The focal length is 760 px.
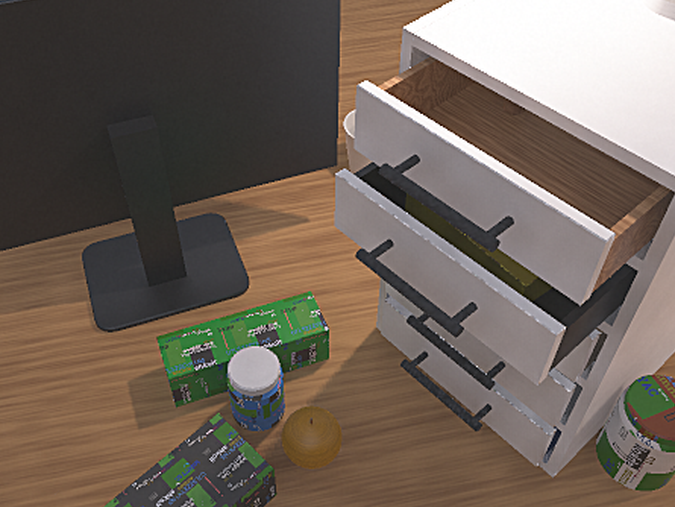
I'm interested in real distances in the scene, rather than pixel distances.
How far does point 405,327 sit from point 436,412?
0.11 m

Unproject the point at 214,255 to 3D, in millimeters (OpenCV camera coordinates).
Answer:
(-179, 3, 1095)

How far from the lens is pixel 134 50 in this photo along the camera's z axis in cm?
81.5

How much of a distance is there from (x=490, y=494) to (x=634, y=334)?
27.3 centimetres

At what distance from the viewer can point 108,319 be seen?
1.01 m

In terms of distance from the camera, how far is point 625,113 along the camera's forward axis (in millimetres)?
607

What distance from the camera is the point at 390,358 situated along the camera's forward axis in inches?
39.16

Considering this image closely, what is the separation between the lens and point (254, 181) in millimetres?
1022

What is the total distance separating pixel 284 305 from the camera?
3.169 ft

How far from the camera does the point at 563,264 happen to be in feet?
1.90

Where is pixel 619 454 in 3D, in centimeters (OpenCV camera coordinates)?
(31.0, 22.1, 85.5)

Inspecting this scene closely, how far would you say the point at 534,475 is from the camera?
0.89 metres

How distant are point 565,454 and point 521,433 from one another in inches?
1.99

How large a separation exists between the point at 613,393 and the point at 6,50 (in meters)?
0.74
